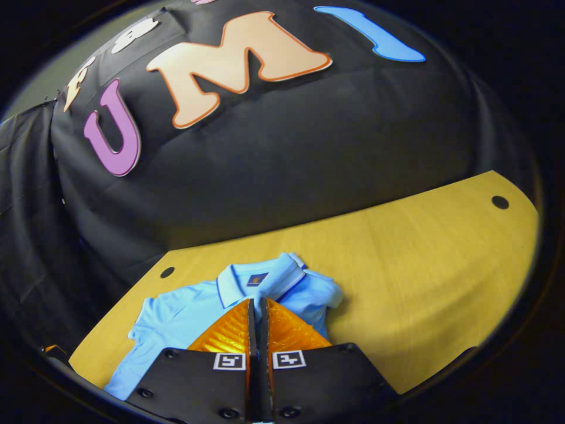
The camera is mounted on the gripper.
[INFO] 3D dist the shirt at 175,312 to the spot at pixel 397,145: 585mm
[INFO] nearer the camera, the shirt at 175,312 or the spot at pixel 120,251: the shirt at 175,312
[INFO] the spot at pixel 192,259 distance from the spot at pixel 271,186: 308mm
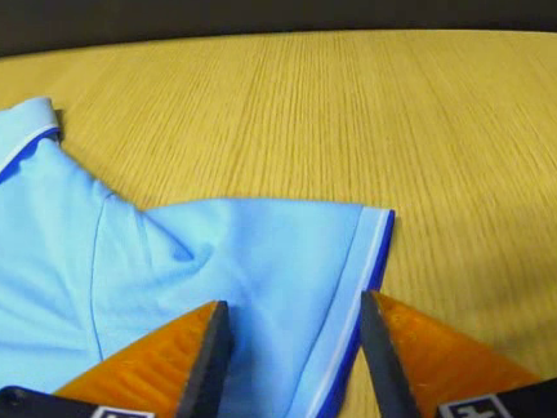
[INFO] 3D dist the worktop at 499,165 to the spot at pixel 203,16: 285mm
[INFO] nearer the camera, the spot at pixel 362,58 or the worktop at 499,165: the worktop at 499,165
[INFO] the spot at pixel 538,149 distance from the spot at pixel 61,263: 273mm
